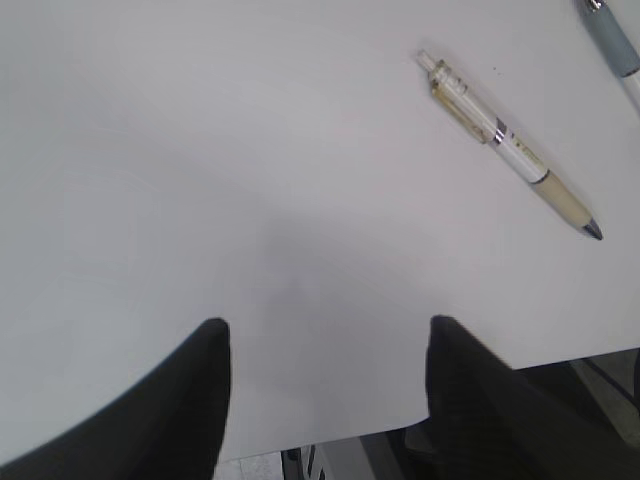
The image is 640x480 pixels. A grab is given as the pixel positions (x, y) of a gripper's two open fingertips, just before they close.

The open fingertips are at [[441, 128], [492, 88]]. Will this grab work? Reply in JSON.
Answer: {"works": true}

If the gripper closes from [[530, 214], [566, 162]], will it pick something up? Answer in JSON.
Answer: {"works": true}

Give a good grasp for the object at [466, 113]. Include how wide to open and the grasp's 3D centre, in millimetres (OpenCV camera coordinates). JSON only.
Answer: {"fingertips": [[494, 180], [538, 132]], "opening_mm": 35, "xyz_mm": [108, -37, 274]}

